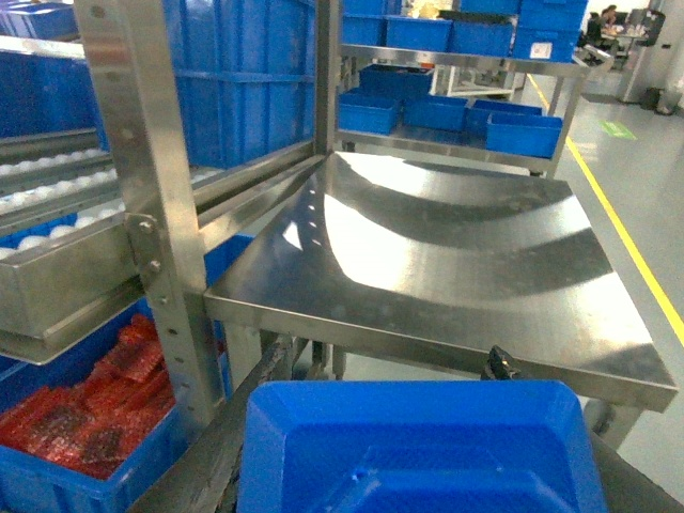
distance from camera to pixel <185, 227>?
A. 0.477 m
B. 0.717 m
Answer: A. 0.477 m
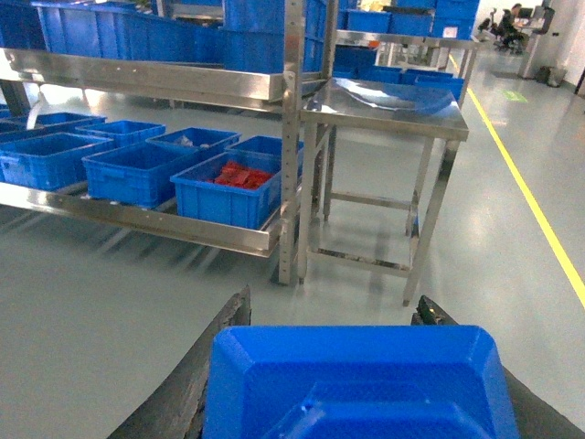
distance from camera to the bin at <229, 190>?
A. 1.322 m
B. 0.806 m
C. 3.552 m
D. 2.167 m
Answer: A. 1.322 m
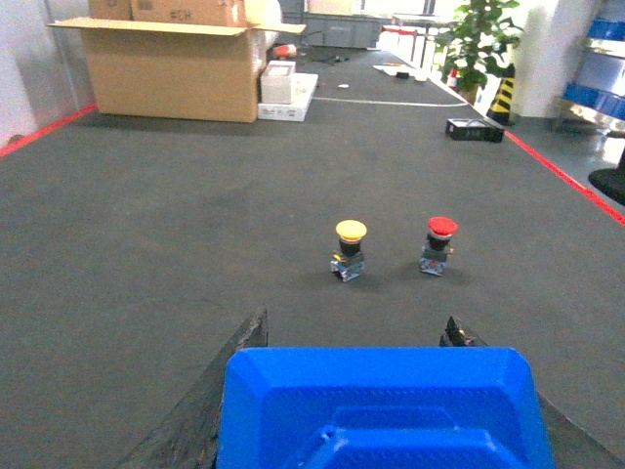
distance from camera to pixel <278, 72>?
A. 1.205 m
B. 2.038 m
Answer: A. 1.205 m
